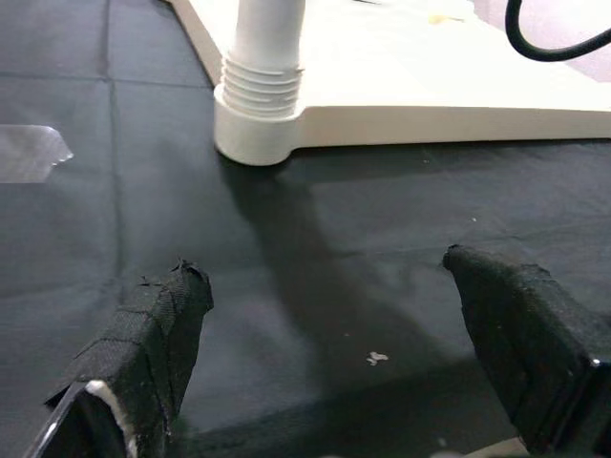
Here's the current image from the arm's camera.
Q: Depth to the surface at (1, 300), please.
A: About 16.9 centimetres.
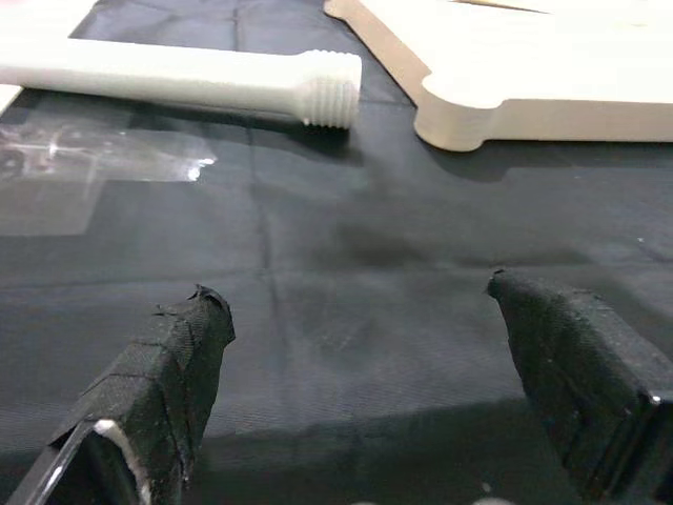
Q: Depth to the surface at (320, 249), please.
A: About 20.2 centimetres.
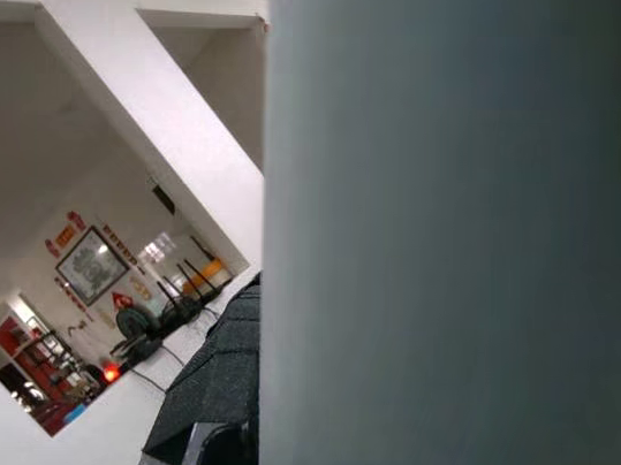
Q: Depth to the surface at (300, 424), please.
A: About 6.1 centimetres.
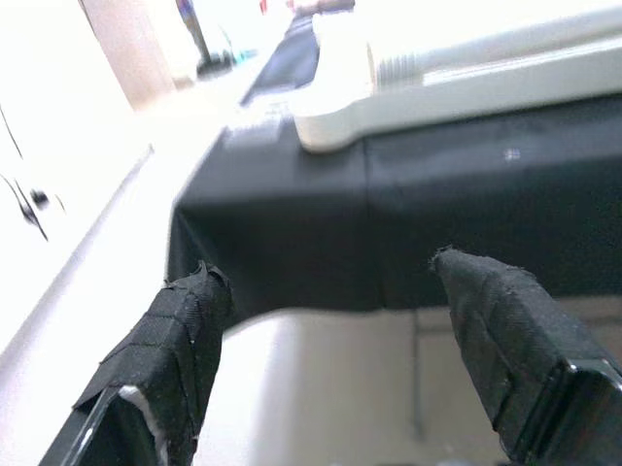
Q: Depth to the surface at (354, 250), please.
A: About 30.9 centimetres.
